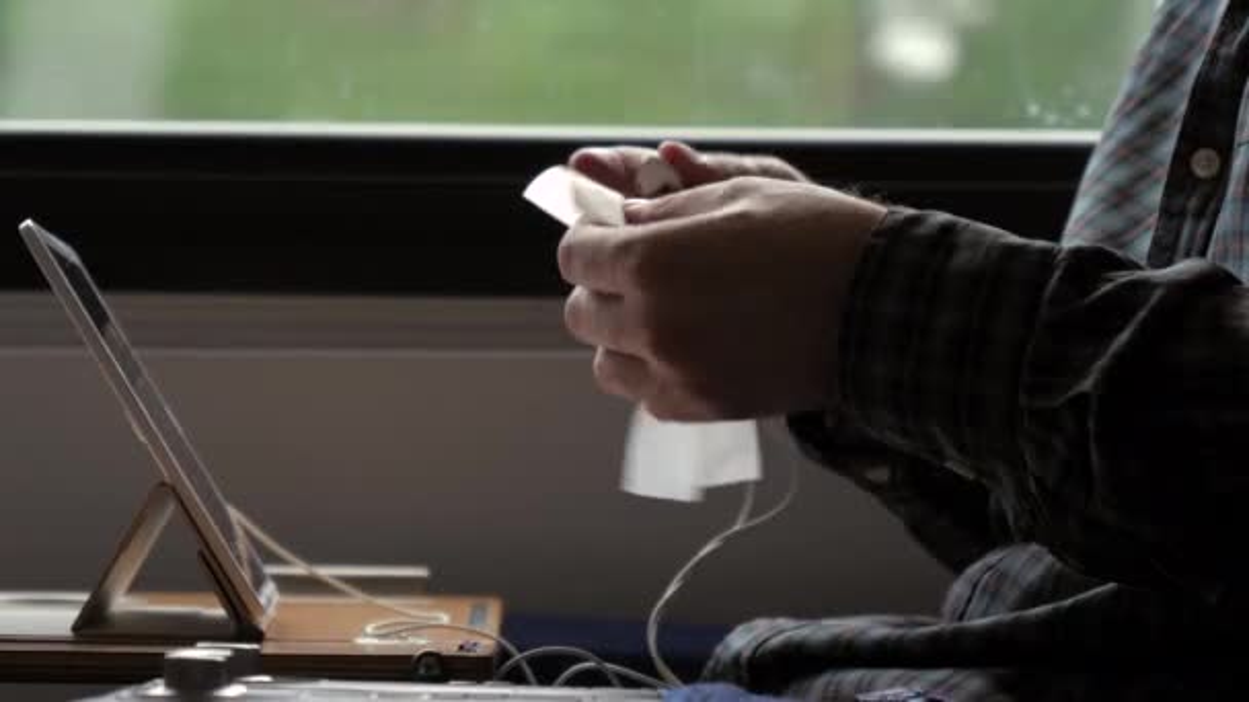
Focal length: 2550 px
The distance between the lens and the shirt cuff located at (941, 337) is 1.09m.
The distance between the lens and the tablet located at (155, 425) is 1.35m.
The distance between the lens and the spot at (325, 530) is 1.77m.
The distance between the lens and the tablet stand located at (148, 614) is 1.36m.
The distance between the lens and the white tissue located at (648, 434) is 1.45m.
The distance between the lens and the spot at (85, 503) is 1.77m.
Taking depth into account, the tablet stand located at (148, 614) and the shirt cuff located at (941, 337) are 0.50m apart.
